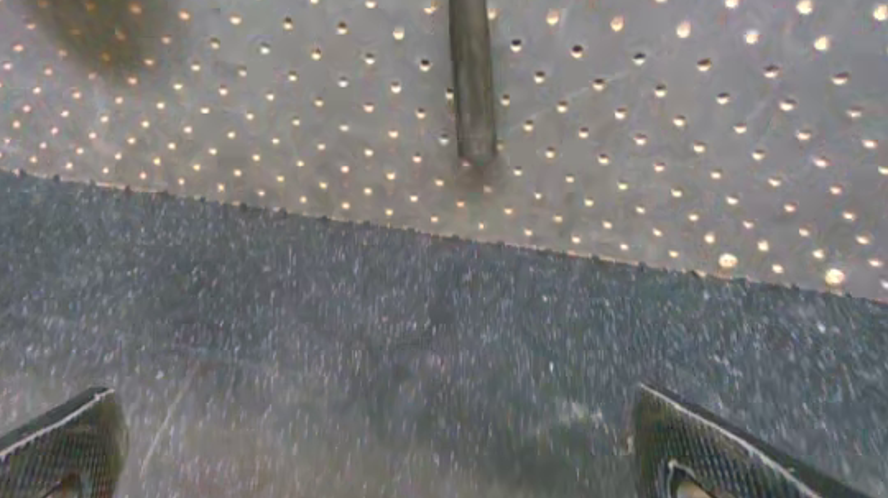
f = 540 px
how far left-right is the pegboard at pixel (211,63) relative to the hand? 8.7 cm left, more or less.
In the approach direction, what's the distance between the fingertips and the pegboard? The pegboard: 20.3 cm.
